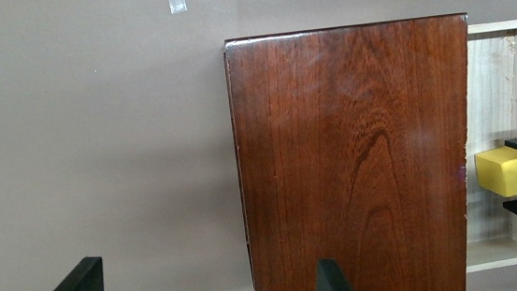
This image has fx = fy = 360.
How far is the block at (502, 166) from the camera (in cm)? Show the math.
Physical size: about 6.8 cm
Edges: (502, 147), (502, 196)
Apparent size = 196 - 147 = 49 px
Distance from the camera = focal length * physical size / apparent size = 360 * 6.8 / 49 = 50.0 cm
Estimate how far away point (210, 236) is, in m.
0.629
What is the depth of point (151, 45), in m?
0.566
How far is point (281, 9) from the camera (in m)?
0.567
